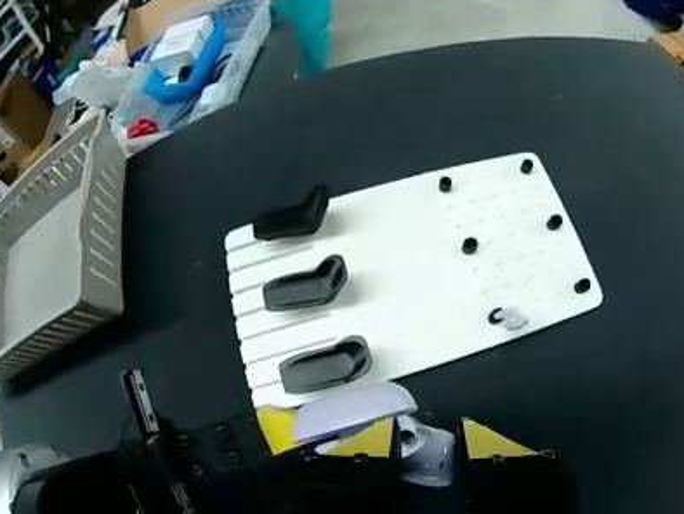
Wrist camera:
pixel [427, 44] depth estimate (centimeters) = 147
depth reading for pixel [639, 19] (centimeters) = 146
camera-to-pixel [282, 457] distance (centimeters) = 13
depth to pixel [219, 280] (centimeters) = 32
pixel [474, 459] distance from pixel [427, 44] (centimeters) = 178
pixel [467, 179] compared to pixel [474, 459], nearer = pixel [474, 459]
measured depth of pixel [415, 61] (centimeters) = 38
